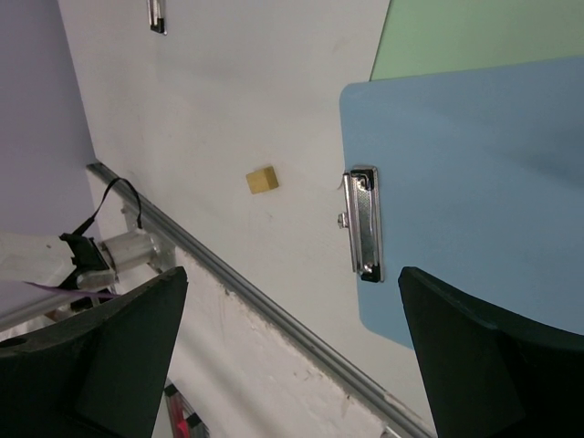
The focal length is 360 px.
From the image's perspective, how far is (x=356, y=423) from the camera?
0.39m

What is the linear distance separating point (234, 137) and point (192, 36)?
114 millimetres

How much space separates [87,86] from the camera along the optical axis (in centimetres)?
65.4

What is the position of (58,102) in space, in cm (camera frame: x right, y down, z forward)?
(-48.0, -24.0, 71.6)

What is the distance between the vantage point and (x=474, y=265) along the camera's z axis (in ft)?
0.78

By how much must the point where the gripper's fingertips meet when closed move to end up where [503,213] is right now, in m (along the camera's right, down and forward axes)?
(0.127, -0.028, 0.066)

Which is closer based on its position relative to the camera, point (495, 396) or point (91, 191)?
point (495, 396)

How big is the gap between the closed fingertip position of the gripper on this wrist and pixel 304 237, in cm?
20.8

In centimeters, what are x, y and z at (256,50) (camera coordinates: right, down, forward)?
(-3.5, -15.0, 31.4)

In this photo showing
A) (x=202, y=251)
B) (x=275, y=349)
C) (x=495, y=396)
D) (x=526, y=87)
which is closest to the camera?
(x=495, y=396)

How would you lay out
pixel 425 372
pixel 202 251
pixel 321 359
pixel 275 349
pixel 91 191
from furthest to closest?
pixel 91 191, pixel 202 251, pixel 275 349, pixel 321 359, pixel 425 372

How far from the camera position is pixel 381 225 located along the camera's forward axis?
282 mm

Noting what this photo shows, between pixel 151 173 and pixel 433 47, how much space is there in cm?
48.7

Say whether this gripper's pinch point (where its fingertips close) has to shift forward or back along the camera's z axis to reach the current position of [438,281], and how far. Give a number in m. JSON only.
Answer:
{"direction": "back", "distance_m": 0.028}

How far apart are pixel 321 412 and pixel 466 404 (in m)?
0.39

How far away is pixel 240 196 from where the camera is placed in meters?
0.41

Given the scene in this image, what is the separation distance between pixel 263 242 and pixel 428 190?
21.5 cm

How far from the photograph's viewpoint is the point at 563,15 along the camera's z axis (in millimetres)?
166

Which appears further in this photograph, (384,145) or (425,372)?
(384,145)

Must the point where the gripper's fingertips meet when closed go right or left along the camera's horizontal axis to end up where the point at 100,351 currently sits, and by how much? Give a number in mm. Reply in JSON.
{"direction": "left", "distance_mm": 45}

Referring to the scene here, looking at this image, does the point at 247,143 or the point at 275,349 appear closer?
the point at 247,143

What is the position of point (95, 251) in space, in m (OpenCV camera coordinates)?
(-0.323, 0.048, 0.571)

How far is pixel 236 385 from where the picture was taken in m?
0.62

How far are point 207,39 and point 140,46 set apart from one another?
0.16 m

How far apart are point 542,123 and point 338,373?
31.3cm

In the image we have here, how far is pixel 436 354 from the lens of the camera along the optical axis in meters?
0.11

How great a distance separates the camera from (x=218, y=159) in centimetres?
41.8
